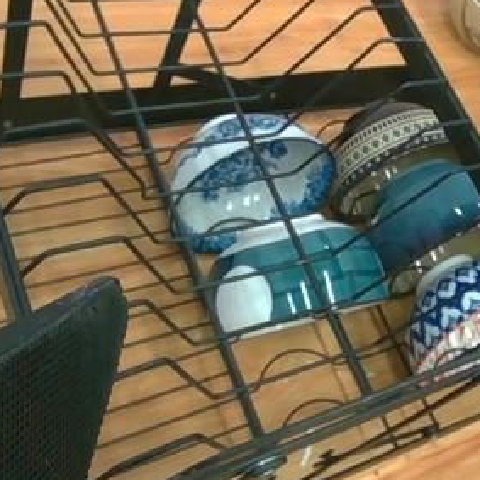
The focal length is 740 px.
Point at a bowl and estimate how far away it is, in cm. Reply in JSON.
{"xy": [221, 180], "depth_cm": 47.5}
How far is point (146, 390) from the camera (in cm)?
46.1
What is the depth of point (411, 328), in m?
0.496
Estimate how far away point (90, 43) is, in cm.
58.4
